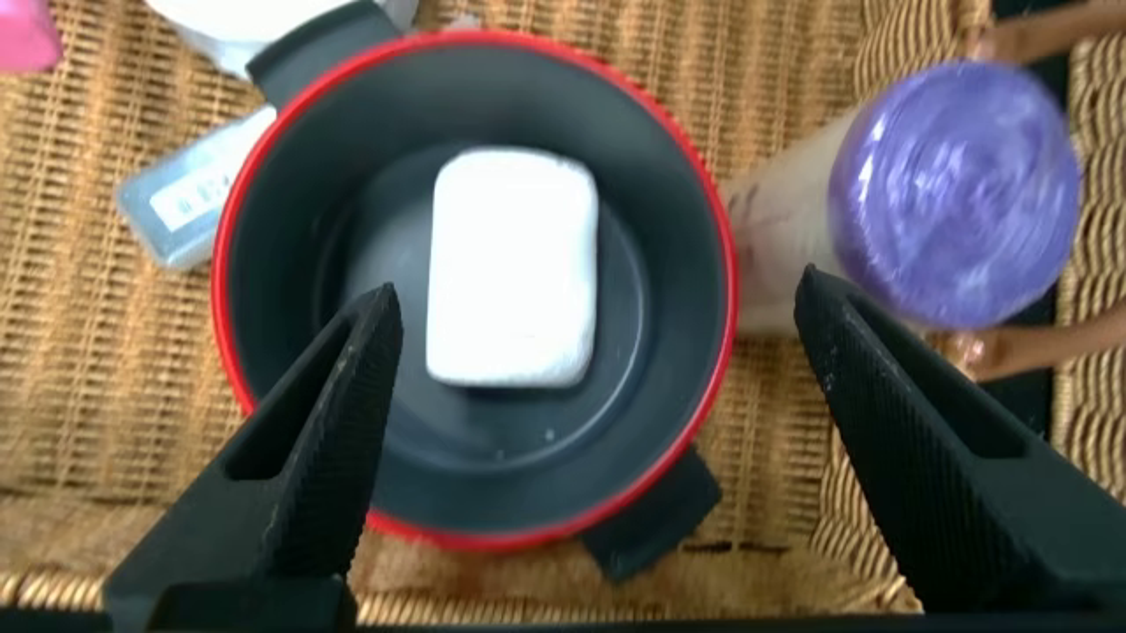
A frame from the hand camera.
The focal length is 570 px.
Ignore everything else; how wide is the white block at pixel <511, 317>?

Approximately 0.052 m.

